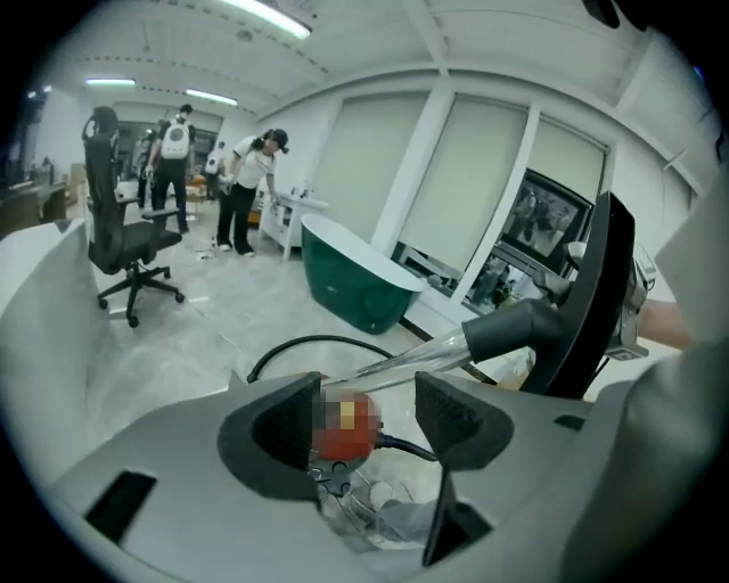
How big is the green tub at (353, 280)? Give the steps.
Actual span ≈ 99.0 cm
Edge pixels: (302, 246), (403, 312)
Apparent span = √((403 - 302)² + (312 - 246)²) = 121 px
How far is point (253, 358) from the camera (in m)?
0.811
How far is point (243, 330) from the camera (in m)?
0.929
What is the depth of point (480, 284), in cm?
154.5
